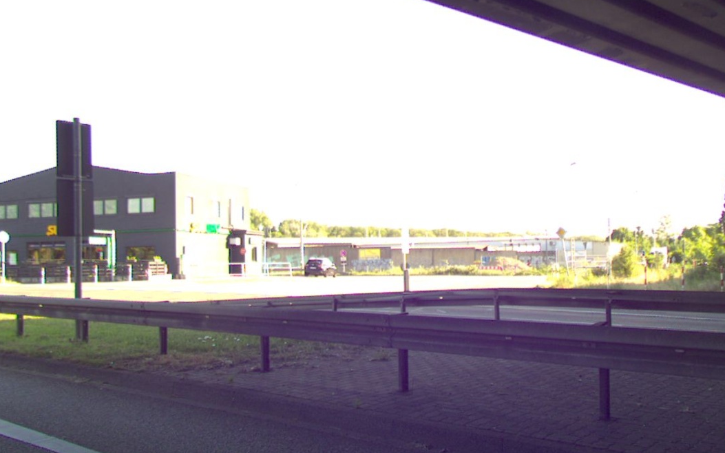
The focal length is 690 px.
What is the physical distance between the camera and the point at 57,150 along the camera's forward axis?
1120cm

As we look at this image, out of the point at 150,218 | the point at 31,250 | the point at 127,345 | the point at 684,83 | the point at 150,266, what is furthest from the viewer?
the point at 31,250

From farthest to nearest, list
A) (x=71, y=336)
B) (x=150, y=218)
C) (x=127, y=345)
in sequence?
(x=150, y=218), (x=71, y=336), (x=127, y=345)

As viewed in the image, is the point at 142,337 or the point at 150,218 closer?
the point at 142,337

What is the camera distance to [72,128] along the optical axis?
11.3 metres

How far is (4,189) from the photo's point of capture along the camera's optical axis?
176 ft

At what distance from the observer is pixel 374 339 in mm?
6254

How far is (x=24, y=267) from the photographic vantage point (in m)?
48.7

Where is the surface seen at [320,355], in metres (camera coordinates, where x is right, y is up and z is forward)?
(-0.54, -1.64, 8.97)

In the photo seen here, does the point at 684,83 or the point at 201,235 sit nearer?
the point at 684,83

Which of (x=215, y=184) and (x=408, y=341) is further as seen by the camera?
(x=215, y=184)

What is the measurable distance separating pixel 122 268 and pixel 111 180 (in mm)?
6835

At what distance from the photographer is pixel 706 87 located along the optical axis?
47.6 ft

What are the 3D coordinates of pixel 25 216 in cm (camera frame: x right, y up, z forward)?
(-2521, 69, 5278)

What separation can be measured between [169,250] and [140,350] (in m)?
40.4

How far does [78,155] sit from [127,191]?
40501mm

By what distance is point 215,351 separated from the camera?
31.3 feet

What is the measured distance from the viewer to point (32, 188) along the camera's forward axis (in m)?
52.7

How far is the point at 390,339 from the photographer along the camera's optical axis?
6157mm

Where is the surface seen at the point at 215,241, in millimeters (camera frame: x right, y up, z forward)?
(-11148, -1160, 52959)

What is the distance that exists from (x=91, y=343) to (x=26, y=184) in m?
47.4

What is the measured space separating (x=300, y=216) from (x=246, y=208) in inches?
835

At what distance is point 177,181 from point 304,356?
42.0 meters
